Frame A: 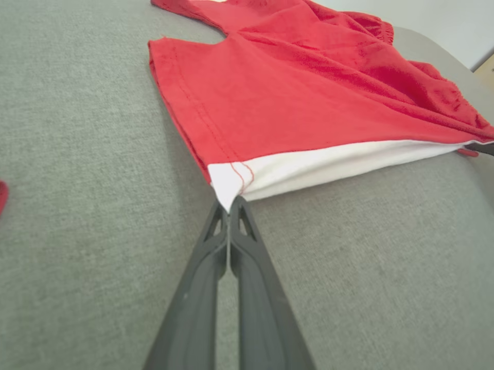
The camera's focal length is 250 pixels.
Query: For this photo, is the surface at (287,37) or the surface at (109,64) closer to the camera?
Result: surface at (109,64)
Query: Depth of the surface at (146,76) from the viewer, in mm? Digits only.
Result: 163
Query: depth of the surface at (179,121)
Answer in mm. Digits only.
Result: 146
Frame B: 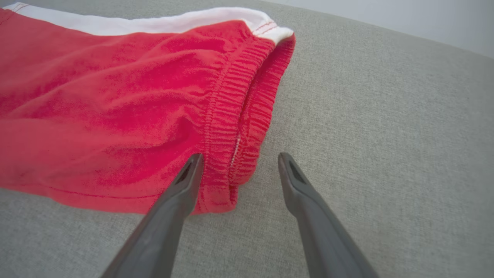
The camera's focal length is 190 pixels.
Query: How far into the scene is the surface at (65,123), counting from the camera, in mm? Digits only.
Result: 119
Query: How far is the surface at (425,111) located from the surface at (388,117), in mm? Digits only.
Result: 42
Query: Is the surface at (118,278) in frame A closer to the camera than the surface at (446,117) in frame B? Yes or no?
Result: yes
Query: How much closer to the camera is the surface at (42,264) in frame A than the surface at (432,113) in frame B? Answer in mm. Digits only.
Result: 67
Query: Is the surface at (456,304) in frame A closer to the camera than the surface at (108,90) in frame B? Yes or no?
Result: no
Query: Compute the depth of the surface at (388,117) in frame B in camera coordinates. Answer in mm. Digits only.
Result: 153
